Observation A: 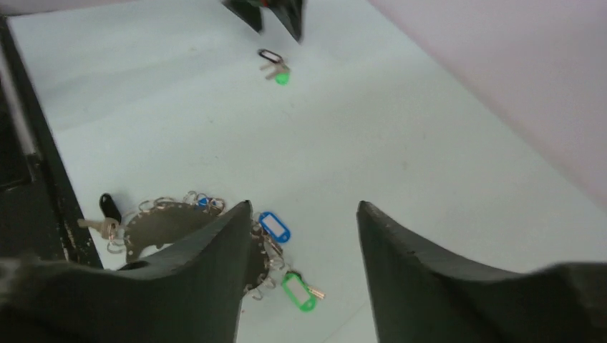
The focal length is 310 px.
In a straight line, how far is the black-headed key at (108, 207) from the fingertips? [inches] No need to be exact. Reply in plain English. Straight-line range from the fingertips to the black-headed key at (108, 207): 13 inches.
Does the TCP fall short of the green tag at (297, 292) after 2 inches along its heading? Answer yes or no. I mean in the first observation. no
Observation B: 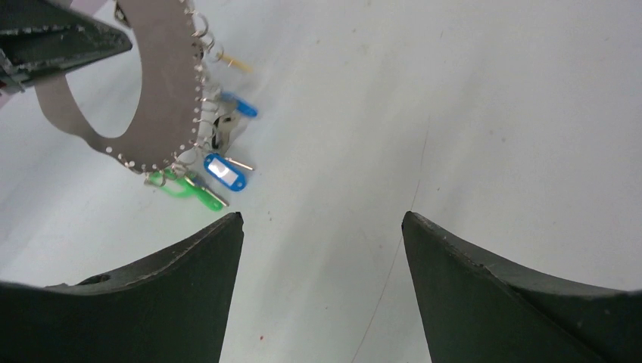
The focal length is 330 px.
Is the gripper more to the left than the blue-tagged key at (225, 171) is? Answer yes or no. no
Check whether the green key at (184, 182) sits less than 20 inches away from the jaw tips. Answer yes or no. yes
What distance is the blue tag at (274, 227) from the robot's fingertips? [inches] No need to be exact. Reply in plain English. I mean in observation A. The straight-line distance between the gripper tips and the blue tag at (274, 227) is 10 inches.
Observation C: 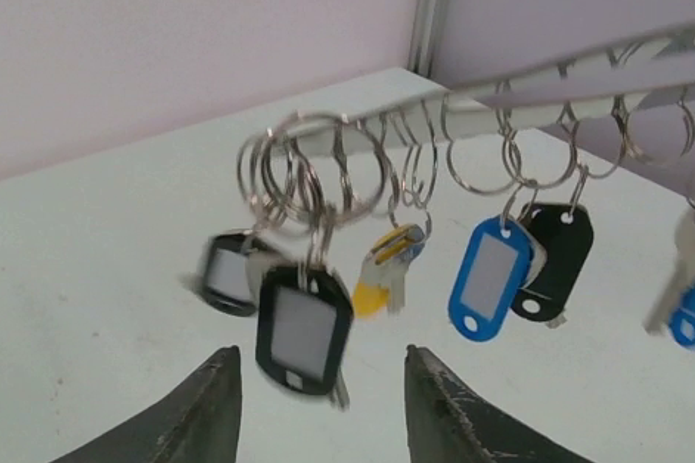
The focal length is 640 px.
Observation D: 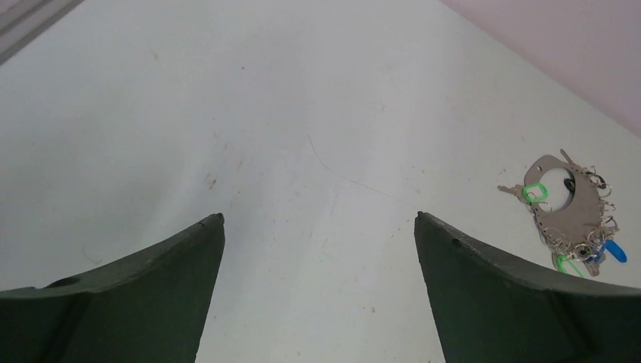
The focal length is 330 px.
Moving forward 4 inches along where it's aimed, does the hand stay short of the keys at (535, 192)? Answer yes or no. yes
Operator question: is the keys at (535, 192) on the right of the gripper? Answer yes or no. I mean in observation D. yes
